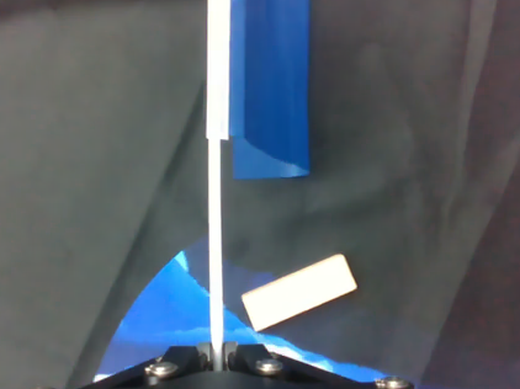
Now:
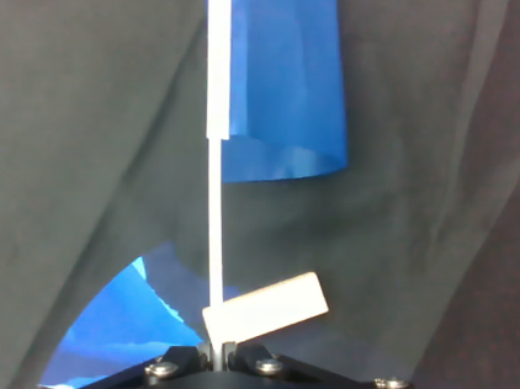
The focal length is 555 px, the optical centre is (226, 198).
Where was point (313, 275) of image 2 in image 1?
[340, 257]
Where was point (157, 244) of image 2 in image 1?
[197, 238]
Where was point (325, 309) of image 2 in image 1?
[354, 287]
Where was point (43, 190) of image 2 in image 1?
[90, 196]
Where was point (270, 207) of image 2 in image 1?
[296, 198]
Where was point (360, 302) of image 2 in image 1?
[384, 279]
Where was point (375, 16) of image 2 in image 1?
[378, 21]
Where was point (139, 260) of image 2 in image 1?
[181, 254]
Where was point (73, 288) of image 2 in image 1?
[122, 283]
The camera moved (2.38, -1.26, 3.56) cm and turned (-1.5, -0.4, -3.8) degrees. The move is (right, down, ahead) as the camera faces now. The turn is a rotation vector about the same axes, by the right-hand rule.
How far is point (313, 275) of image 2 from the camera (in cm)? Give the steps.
Same point in image 1: (340, 257)
Lens distortion: small
Without the rotation = (340, 257) rotated by (1.5, 0.4, 3.8) degrees = (340, 250)
Parallax in x = 340 - 313 = 27 px
Pixels from centre = 340 - 226 = 114 px
Depth = (focal length * move right - pixels from centre * move ahead) / parallax = (555 * 2.38 - 114 * 3.56) / 27 = (1320.9 - 405.84) / 27 = 915.06 / 27 = 33.9 cm
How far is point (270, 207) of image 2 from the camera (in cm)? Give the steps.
Same point in image 1: (296, 198)
Lens distortion: small
Without the rotation = (296, 198) rotated by (1.5, 0.4, 3.8) degrees = (300, 188)
Parallax in x = 300 - 270 = 30 px
Pixels from centre = 300 - 226 = 74 px
Depth = (focal length * move right - pixels from centre * move ahead) / parallax = (555 * 2.38 - 74 * 3.56) / 30 = (1320.9 - 263.44) / 30 = 1057.46 / 30 = 35.2 cm
